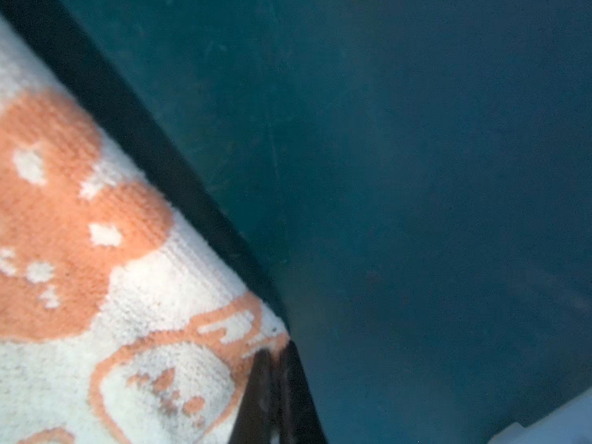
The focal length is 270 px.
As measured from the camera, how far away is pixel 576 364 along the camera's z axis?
0.470ft

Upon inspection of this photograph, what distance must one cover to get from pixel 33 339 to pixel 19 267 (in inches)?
0.81

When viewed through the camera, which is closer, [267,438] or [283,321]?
[267,438]

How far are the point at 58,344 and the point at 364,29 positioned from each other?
10.8cm

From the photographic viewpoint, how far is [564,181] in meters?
0.10

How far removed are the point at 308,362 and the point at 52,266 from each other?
83 mm

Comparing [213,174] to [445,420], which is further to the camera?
[445,420]

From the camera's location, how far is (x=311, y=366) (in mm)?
101

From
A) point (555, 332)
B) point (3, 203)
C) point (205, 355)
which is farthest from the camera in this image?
point (555, 332)

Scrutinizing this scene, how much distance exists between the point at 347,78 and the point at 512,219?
74 millimetres

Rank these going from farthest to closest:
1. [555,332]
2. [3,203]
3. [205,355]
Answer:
[555,332]
[205,355]
[3,203]

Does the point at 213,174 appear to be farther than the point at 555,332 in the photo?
No

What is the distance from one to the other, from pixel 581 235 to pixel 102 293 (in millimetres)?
158

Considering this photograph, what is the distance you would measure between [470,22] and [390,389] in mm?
118

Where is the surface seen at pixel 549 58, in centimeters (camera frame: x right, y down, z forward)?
(6.7, -4.1, 8.1)

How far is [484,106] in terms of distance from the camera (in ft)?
0.27

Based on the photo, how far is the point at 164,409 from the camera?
3.23 inches

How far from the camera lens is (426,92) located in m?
0.07

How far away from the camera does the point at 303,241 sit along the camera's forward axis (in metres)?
0.08

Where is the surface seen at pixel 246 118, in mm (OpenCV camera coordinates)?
(-12, -24, 64)

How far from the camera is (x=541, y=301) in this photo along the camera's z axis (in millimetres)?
120

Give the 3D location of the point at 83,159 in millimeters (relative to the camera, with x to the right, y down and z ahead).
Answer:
(-45, -12, 52)

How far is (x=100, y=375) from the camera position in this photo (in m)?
0.07
